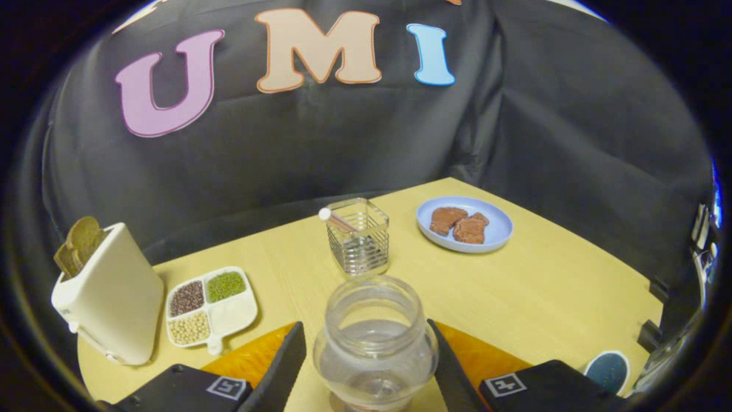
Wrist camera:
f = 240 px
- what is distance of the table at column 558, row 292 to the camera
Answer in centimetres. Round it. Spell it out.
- twenty-six centimetres
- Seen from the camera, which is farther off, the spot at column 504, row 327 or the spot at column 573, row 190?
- the spot at column 573, row 190
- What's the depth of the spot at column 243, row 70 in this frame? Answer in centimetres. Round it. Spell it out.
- forty-one centimetres
